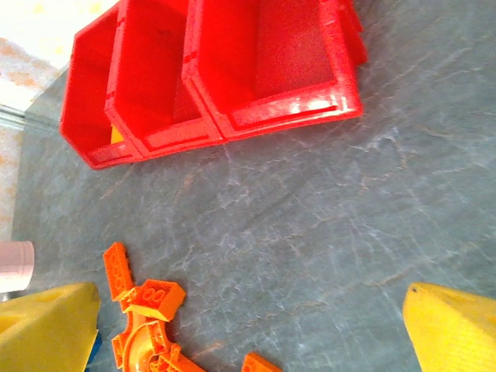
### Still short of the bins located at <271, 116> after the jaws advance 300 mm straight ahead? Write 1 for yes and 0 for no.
0

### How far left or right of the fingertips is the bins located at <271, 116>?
right 16 mm

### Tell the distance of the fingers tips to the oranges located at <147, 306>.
239 mm

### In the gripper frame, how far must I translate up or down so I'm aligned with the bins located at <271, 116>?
up 14 mm

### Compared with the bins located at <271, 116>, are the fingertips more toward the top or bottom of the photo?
bottom

